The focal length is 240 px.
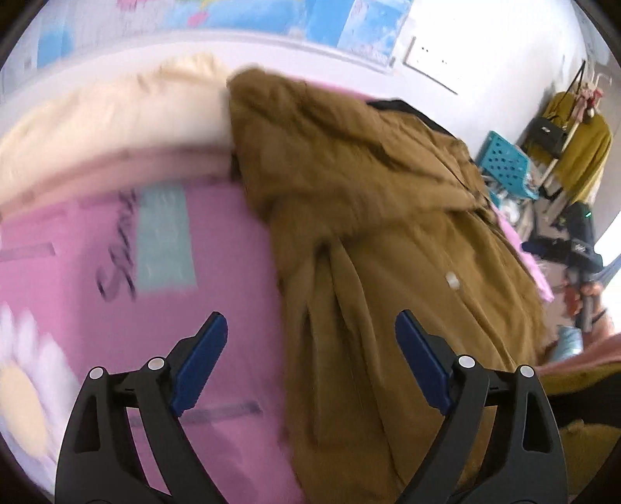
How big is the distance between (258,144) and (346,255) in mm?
129

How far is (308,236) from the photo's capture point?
18.2 centimetres

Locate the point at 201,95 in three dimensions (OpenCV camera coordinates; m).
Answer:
(-0.120, -0.170, 0.197)

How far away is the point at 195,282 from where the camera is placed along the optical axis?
18.6cm

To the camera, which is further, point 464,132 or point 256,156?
point 464,132

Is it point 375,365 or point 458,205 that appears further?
point 458,205

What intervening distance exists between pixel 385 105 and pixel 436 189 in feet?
1.075

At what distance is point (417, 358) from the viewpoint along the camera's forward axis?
0.080 metres

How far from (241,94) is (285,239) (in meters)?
0.159

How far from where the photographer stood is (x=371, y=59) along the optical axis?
38.2cm

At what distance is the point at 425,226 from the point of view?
22.7cm

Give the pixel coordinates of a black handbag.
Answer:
(547, 131)

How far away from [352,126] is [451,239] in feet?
0.544

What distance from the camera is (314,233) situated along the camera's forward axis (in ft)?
0.599

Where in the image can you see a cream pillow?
(116, 113)

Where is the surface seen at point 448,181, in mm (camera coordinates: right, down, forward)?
(174, -92, 262)

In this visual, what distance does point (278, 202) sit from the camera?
0.204 meters

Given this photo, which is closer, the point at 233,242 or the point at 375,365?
the point at 375,365

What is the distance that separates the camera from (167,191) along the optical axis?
21.8 cm

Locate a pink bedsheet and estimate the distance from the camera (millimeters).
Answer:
(217, 271), 195 millimeters
